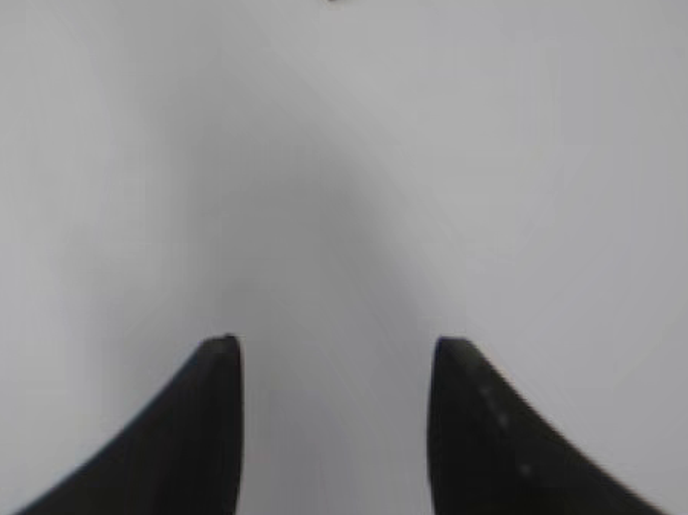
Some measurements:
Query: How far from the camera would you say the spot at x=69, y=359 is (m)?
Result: 0.280
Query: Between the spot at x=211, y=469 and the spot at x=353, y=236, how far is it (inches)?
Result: 8.3
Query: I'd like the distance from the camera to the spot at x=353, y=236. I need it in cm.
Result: 30.3
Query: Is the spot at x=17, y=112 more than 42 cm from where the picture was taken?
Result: no
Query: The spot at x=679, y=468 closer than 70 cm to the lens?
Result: yes
